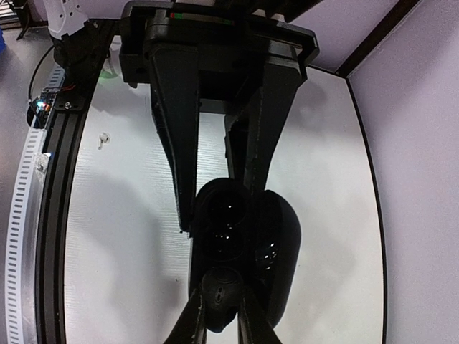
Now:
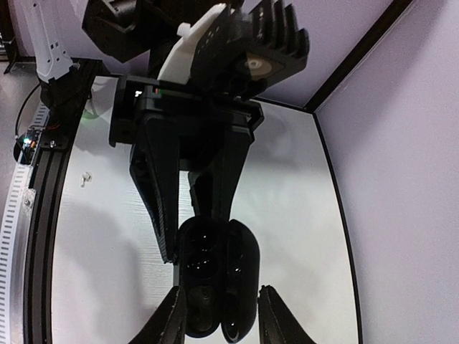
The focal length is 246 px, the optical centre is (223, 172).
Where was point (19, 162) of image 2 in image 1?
[32, 126]
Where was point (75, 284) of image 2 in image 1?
[90, 254]
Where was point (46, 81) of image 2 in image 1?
[59, 37]
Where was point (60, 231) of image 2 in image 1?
[75, 197]
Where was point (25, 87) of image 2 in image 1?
[39, 51]
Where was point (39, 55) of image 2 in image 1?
[50, 10]
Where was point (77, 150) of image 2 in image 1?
[94, 111]
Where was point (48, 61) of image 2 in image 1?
[60, 16]
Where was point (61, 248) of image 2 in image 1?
[75, 215]
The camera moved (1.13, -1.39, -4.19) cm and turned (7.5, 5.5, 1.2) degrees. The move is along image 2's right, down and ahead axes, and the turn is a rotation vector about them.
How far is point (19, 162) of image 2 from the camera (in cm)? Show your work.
Same point in image 1: (32, 126)
Lens distortion: too large to triangulate
Estimated depth: about 41.1 cm
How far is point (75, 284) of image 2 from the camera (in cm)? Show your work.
Same point in image 1: (90, 254)
Lens distortion: too large to triangulate
Estimated depth: about 36.1 cm
